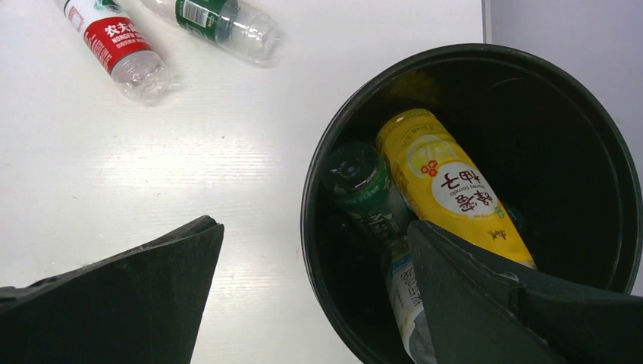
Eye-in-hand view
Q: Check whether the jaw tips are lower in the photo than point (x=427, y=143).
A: yes
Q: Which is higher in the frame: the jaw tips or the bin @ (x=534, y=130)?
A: the bin @ (x=534, y=130)
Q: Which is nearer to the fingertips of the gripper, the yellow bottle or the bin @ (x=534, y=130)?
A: the yellow bottle
